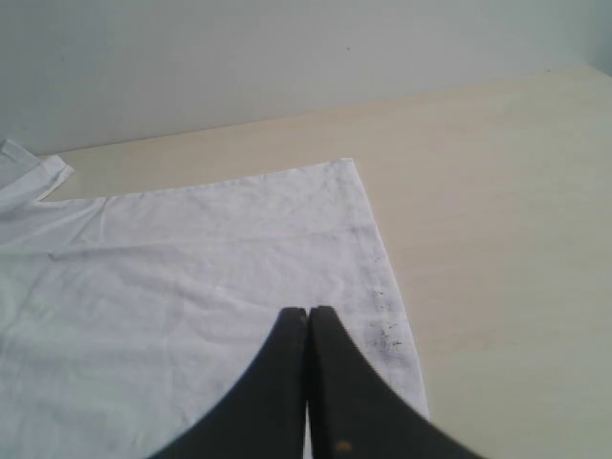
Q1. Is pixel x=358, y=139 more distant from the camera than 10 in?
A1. Yes

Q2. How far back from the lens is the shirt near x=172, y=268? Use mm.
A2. 425 mm

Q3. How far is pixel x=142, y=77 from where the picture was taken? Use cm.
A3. 61.7 cm

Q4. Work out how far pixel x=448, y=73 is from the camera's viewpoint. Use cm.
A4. 64.6 cm

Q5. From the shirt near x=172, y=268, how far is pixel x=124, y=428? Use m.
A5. 0.152 m

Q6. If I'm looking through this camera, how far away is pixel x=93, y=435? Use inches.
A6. 11.7 in

